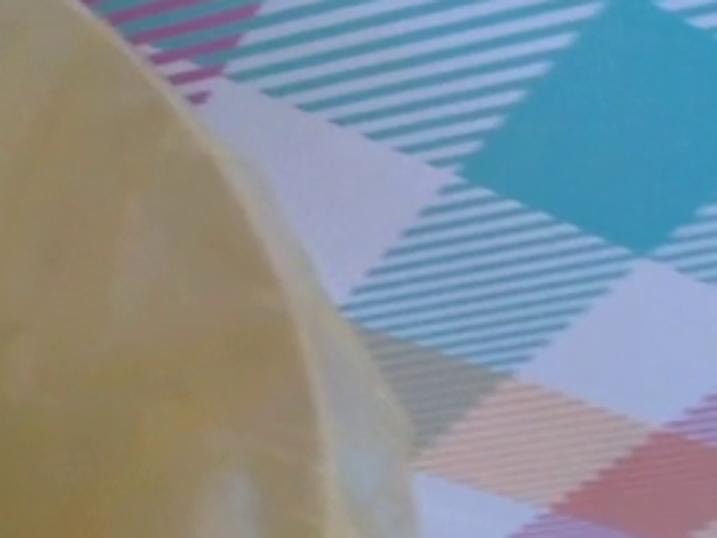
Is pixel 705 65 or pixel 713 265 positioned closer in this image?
pixel 705 65

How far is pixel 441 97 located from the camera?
0.339m

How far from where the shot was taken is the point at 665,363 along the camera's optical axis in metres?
0.447

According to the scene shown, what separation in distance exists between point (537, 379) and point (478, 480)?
0.087m

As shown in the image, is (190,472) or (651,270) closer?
(190,472)

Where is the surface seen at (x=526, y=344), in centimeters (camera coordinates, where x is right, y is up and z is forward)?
(7.0, -3.2, 43.6)

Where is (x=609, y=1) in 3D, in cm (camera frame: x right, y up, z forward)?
(7.4, 7.8, 31.2)

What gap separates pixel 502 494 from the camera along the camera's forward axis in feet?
1.729

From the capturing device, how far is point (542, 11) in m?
0.315

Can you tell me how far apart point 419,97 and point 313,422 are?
0.522 ft

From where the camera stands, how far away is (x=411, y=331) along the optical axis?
0.429 metres

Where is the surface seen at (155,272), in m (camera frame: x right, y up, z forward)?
(-0.044, -0.001, 0.228)

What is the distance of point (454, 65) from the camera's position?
1.078ft

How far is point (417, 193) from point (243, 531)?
0.585 ft

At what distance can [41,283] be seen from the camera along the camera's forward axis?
0.243 metres

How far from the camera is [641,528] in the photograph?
55.8 cm

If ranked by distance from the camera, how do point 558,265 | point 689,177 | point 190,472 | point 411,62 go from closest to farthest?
point 190,472 < point 411,62 < point 689,177 < point 558,265

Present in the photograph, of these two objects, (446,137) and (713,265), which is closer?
(446,137)

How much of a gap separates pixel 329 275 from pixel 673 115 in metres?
0.138

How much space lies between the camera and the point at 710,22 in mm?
317

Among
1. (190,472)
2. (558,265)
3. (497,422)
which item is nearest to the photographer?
(190,472)

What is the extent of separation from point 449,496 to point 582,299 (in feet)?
0.528

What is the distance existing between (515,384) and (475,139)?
0.145 m
